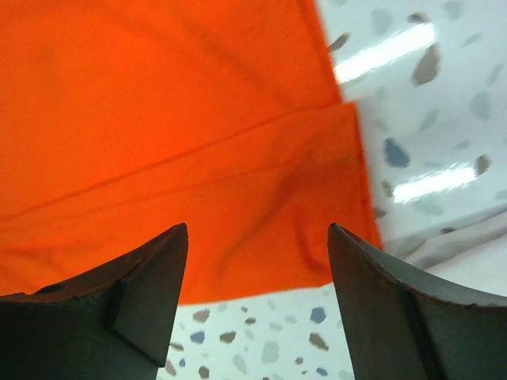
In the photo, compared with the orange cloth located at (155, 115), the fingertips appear lower.
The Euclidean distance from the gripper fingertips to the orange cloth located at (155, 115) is 143 millimeters.
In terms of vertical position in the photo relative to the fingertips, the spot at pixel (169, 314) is further down.
